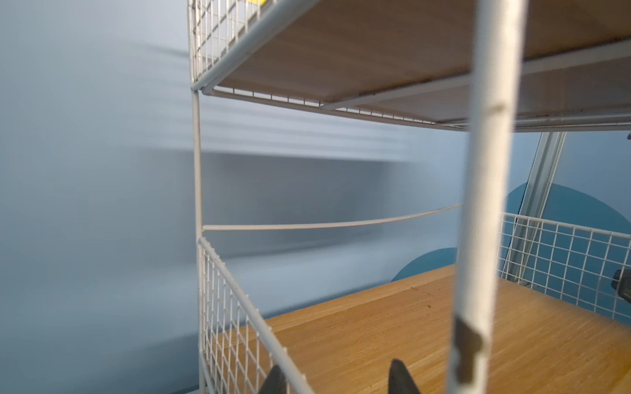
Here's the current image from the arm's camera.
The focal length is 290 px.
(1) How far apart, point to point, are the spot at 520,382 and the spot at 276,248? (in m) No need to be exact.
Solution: 0.27 m
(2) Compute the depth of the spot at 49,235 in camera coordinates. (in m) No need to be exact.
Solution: 0.27 m
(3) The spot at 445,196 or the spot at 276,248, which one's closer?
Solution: The spot at 276,248
